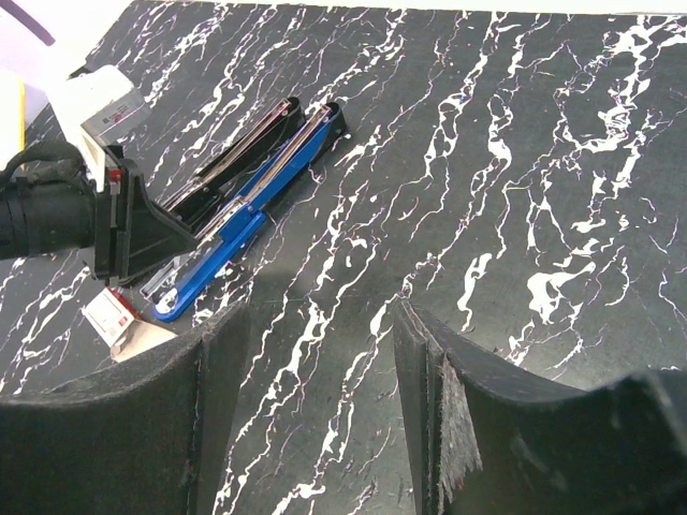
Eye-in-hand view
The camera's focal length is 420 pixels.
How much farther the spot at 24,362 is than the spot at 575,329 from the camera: 18.8cm.
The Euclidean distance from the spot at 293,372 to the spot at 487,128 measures 28.5cm.
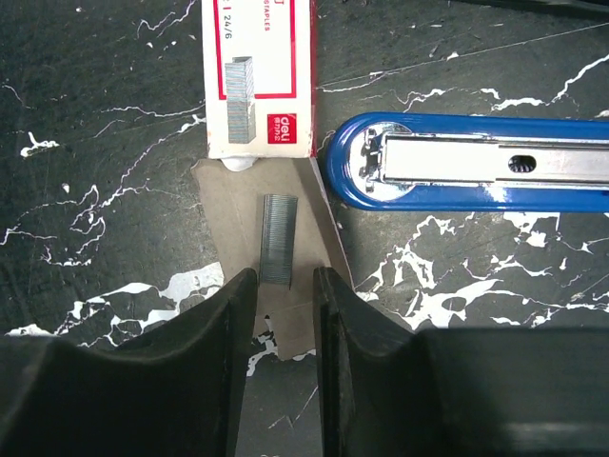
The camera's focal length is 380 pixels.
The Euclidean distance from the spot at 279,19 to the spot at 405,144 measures 5.9cm.
